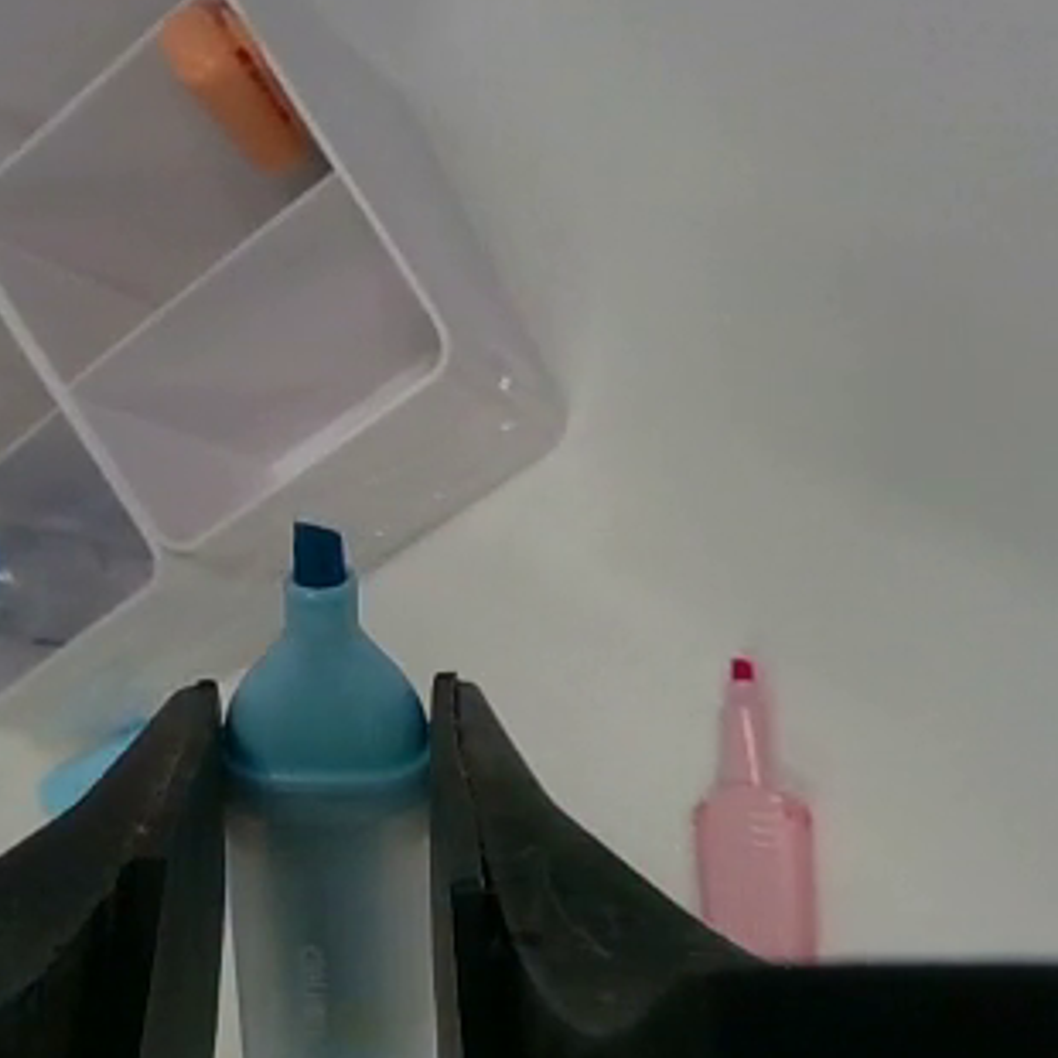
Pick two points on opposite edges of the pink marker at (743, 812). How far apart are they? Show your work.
Actual span ≈ 2.6 cm
Edges: (697, 815), (806, 808)
Span in pixels = √((806 - 697)² + (815 - 808)²) = 109 px
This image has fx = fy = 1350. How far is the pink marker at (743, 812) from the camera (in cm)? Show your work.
Distance = focal length · actual span / span in pixels = 1350 · 2.6 / 109 = 32.2 cm
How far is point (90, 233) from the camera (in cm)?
37.3
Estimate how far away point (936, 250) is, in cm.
32.8
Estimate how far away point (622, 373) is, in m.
0.37
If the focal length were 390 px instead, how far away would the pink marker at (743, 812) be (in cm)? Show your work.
Distance = focal length · actual span / span in pixels = 390 · 2.6 / 109 = 9.3 cm
